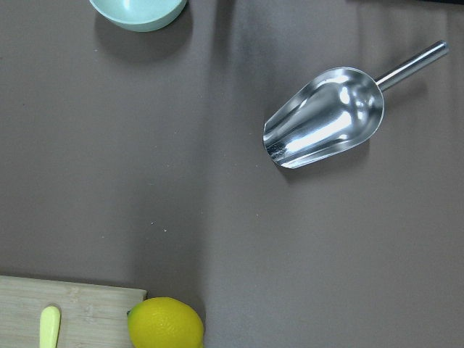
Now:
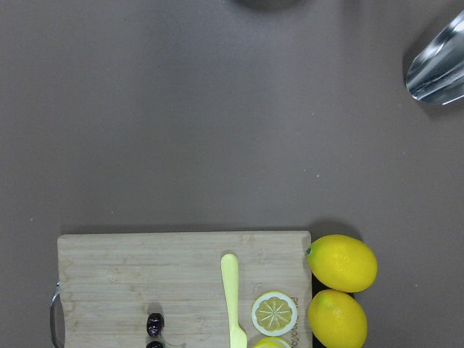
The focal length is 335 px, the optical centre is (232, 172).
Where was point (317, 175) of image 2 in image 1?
[165, 230]
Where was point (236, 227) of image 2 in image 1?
[71, 277]
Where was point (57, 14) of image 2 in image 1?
out of view
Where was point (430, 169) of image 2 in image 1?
[284, 235]
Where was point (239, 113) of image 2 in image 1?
[93, 156]
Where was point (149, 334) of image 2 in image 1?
out of view
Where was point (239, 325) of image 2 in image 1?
out of view
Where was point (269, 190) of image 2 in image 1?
[112, 240]
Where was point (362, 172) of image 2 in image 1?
[212, 231]
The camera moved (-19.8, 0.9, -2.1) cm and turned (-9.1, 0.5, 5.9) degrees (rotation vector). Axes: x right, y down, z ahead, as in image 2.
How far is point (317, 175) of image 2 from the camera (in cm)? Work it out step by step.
Match in image 1: (165, 230)
Lens distortion: small
With the camera's turn undone = (165, 230) rotated by (9.1, -0.5, -5.9) degrees = (167, 183)
Parallax in x = 167 - 317 = -150 px
Pixels from centre = 167 - 232 = -65 px
Depth = (focal length × move right - pixels from centre × move ahead) / parallax = (335 × (-19.8) - (-65) × (-2.1)) / (-150) = (-6633 - 136.5) / (-150) = -6769.5 / (-150) = 45.1 cm
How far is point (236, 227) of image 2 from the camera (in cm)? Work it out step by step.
Match in image 1: (71, 277)
Lens distortion: small
With the camera's turn undone = (71, 277) rotated by (9.1, -0.5, -5.9) degrees = (82, 237)
Parallax in x = 82 - 236 = -154 px
Pixels from centre = 82 - 232 = -150 px
Depth = (focal length × move right - pixels from centre × move ahead) / parallax = (335 × (-19.8) - (-150) × (-2.1)) / (-154) = (-6633 - 315) / (-154) = -6948 / (-154) = 45.1 cm
